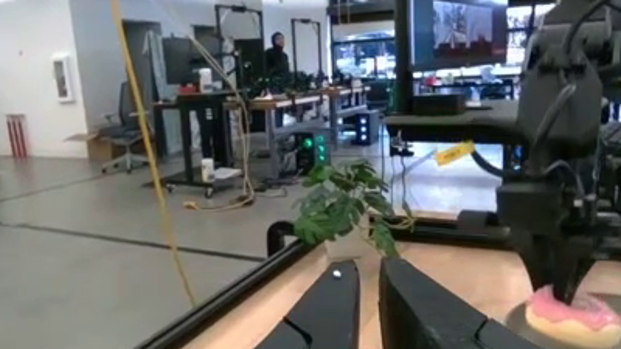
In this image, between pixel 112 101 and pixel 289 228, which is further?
pixel 112 101

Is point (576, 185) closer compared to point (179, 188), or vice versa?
point (576, 185)

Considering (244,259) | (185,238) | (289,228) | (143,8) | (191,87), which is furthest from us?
(143,8)

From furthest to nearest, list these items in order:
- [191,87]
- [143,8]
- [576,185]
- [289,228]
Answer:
[143,8] → [191,87] → [289,228] → [576,185]

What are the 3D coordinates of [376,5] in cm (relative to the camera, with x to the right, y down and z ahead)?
(67.4, -172.5, 513.7)

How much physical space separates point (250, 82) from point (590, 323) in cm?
411.0

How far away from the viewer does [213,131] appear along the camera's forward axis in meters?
4.63

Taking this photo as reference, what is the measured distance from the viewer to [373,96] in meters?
4.99

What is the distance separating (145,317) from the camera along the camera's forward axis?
2.25 m

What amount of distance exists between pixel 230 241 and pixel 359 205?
255.0 cm

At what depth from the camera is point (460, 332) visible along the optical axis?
2.75 inches

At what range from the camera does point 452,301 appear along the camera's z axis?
8.2 centimetres

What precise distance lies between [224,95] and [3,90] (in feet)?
9.84

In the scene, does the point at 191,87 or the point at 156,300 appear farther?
the point at 191,87

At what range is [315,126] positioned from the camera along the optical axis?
465.8cm

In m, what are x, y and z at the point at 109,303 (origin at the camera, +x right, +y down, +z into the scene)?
(-0.965, 0.619, 2.409)

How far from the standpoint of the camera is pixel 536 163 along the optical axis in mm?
395

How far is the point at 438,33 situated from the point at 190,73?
12.327 feet

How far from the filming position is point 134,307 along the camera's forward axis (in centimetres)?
233.8

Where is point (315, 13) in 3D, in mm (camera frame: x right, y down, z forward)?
(59, -1701, 5323)

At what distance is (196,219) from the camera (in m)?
3.65

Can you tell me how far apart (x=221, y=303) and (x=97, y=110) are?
569.5 centimetres

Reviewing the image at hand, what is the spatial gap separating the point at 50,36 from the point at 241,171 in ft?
9.14
